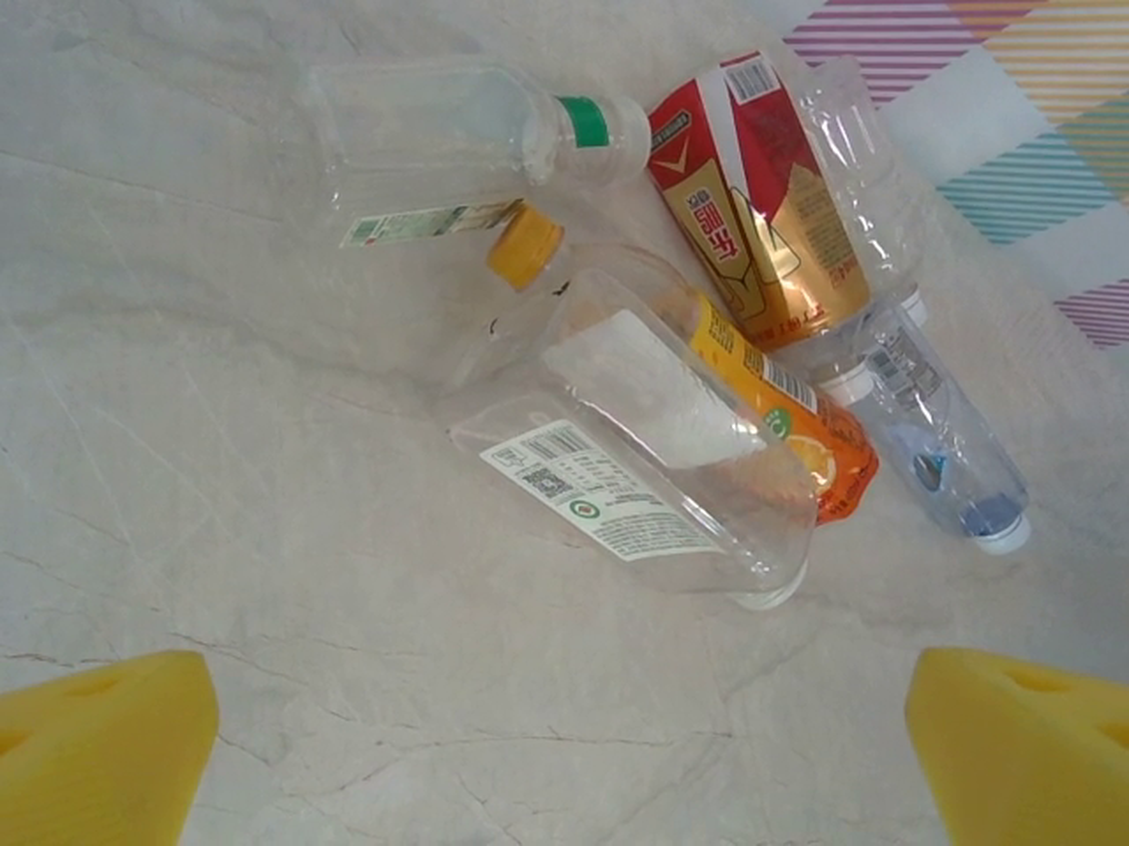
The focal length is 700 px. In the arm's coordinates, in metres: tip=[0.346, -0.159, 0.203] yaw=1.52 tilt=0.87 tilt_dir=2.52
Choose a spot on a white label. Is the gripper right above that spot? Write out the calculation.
White label: at (618, 485)
Spot straight below the gripper: (277, 633)
Gap right in the image ≈ 0.098 m
Gap up in the image ≈ 0.051 m
Image right, in the arm's axes = (cos(yaw), sin(yaw)) = (cos(1.52), sin(1.52)) = (0.051, 0.999)
Image up, in the arm's axes = (-sin(yaw), cos(yaw)) = (-0.999, 0.051)
Move = gap right * image right + gap up * image up = 0.098 * (0.051, 0.999) + 0.051 * (-0.999, 0.051) = (-0.046, 0.101) m
Goal = tip + move = (0.346, -0.159) + (-0.046, 0.101) = (0.300, -0.058) m
Length of the move = sqrt((-0.046)^2 + 0.101^2) = 0.111 m
Lined up (within 0.02 m)? 0.111 >= 0.02, so no
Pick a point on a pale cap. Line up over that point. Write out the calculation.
Pale cap: at (1002, 536)
Spot straight below the gripper: (277, 633)
Gap right in the image ≈ 0.403 m
Gap up in the image ≈ 0.046 m
Image right, in the arm's axes = (cos(yaw), sin(yaw)) = (cos(1.52), sin(1.52)) = (0.051, 0.999)
Image up, in the arm's axes = (-sin(yaw), cos(yaw)) = (-0.999, 0.051)
Move = gap right * image right + gap up * image up = 0.403 * (0.051, 0.999) + 0.046 * (-0.999, 0.051) = (-0.025, 0.405) m
Goal = tip + move = (0.346, -0.159) + (-0.025, 0.405) = (0.321, 0.246) m
Length of the move = sqrt((-0.025)^2 + 0.405^2) = 0.406 m
Lined up to begin with (within 0.02 m)? 0.406 >= 0.02, so no
